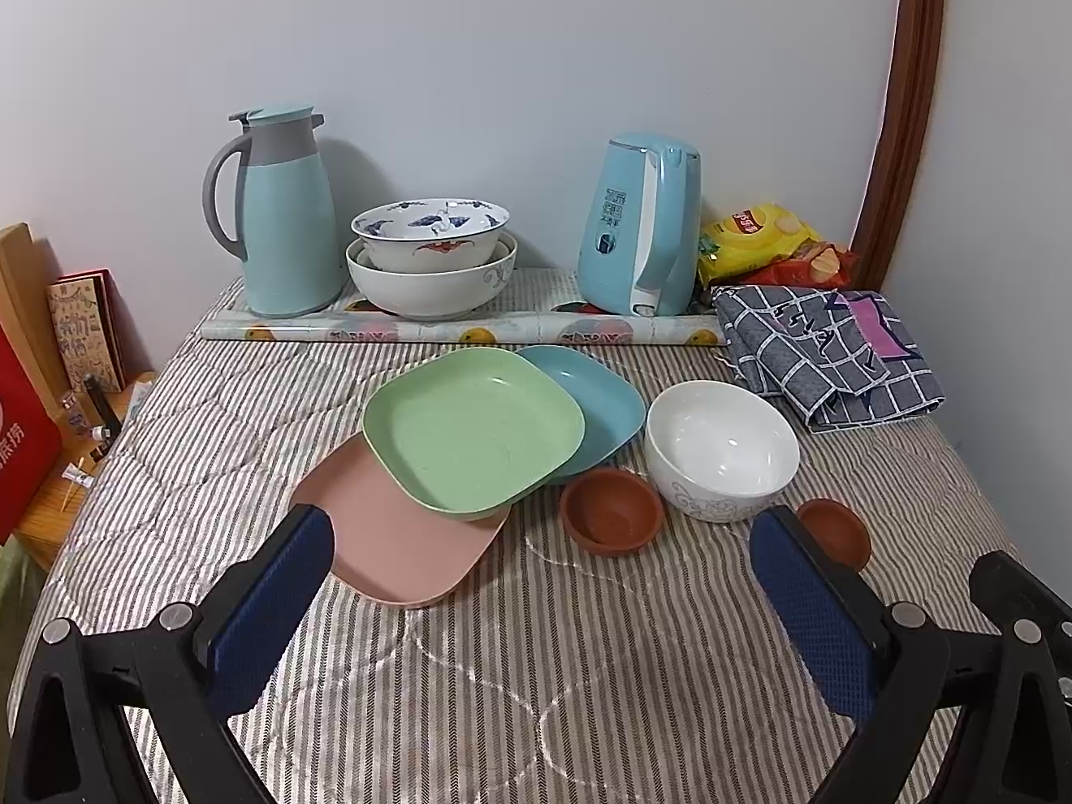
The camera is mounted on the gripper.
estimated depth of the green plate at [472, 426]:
37.4 centimeters.
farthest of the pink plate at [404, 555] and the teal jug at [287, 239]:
The teal jug.
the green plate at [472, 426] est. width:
13.7 centimeters.
